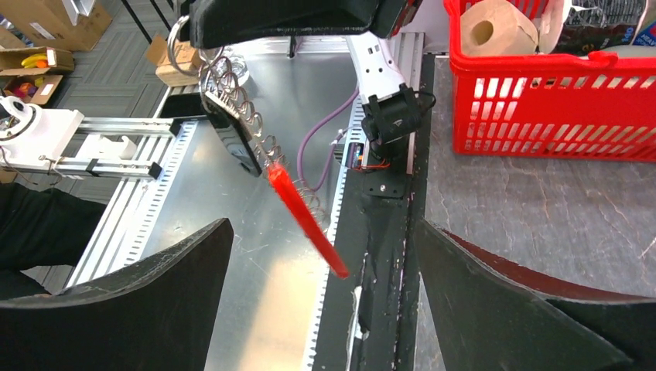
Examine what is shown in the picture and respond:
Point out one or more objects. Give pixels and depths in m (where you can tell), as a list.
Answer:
- keyring (247, 116)
- paper roll (495, 26): 0.539 m
- glossy red strip (308, 222)
- small matte black oblong fob (234, 142): 0.134 m

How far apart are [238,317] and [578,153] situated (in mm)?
593

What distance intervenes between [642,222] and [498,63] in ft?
1.152

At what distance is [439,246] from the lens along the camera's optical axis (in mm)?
118

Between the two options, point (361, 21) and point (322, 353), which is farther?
point (322, 353)

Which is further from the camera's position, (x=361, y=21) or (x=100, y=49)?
(x=100, y=49)

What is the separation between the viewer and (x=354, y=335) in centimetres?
47.8

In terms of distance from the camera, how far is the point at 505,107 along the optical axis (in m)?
0.439

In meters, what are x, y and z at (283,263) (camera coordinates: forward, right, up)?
(0.549, -0.071, -0.128)

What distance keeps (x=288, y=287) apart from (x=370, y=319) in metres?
0.137

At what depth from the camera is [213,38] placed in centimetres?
10.7

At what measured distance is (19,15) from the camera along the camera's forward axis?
2211 mm

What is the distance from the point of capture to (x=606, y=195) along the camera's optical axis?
50.7cm

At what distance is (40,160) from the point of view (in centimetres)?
70.9

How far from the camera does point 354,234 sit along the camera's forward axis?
549 millimetres

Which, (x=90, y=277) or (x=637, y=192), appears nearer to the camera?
(x=637, y=192)

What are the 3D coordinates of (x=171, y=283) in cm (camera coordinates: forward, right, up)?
(9.2, -4.3, -2.7)

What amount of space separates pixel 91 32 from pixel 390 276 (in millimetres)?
2877
